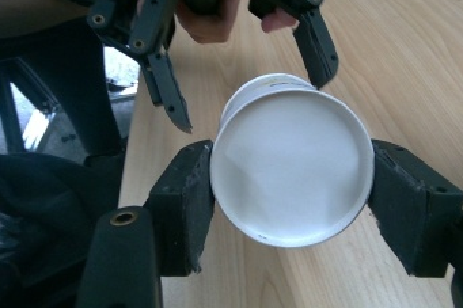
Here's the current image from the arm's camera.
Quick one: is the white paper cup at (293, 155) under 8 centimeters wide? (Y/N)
Y
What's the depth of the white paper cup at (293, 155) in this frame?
It's about 9 centimeters away.
